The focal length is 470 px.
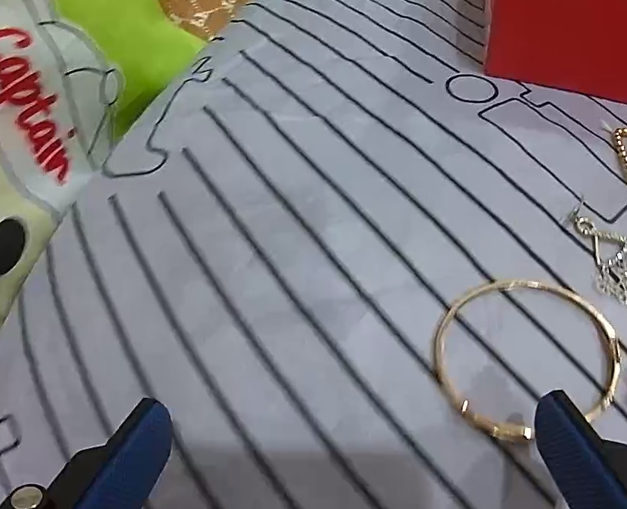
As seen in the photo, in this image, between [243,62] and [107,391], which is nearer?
[107,391]

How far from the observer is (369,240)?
16.0 centimetres

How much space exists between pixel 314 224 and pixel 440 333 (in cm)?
5.9

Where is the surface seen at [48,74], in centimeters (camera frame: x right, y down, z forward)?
(-12.6, -8.4, 18.2)

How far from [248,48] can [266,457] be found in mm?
208

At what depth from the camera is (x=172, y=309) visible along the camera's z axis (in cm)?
15.2

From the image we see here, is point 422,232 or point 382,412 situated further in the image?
point 422,232

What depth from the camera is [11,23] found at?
0.16m

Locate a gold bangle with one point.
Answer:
(524,359)

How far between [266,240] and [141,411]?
0.08m

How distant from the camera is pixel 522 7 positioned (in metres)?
0.17

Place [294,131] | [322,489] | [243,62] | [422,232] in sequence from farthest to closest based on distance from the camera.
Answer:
[243,62]
[294,131]
[422,232]
[322,489]

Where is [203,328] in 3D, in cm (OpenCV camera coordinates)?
(-3.6, 2.4, 14.8)

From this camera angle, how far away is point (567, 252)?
14.8 cm

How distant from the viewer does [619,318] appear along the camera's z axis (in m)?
0.13

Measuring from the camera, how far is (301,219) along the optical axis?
16.8 cm

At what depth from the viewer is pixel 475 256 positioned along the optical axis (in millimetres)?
152

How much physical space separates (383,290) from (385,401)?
0.121ft
